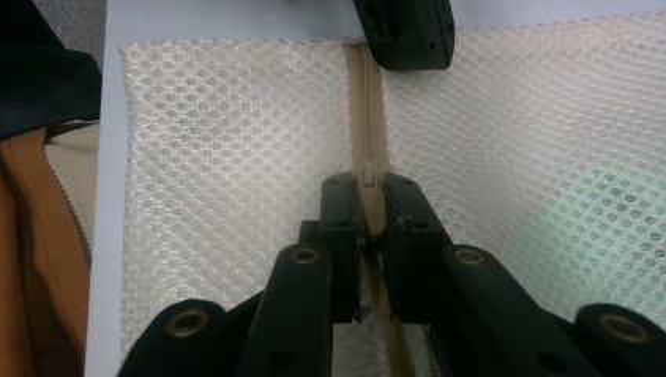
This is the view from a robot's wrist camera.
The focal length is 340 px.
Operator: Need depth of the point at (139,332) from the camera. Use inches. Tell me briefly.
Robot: The range from the camera to the point at (139,332) is 4.0in.
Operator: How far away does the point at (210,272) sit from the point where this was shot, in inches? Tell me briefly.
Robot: The depth of the point at (210,272) is 4.2in.
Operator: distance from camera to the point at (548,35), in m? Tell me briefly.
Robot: From the viewpoint of this photo, the point at (548,35) is 0.137m away.
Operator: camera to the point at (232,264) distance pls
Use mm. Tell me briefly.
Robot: The depth of the point at (232,264) is 109mm.
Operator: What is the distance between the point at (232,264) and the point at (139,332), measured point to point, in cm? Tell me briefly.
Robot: The real-world distance between the point at (232,264) and the point at (139,332) is approximately 3.3cm.
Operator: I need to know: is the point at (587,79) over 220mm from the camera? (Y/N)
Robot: N
